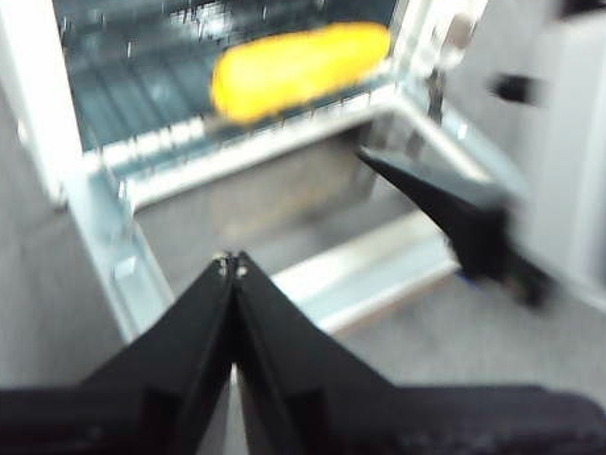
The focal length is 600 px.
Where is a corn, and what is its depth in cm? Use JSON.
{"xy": [265, 77], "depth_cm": 38.2}
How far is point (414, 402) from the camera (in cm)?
5.5
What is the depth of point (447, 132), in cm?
45.5
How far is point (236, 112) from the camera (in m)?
0.387
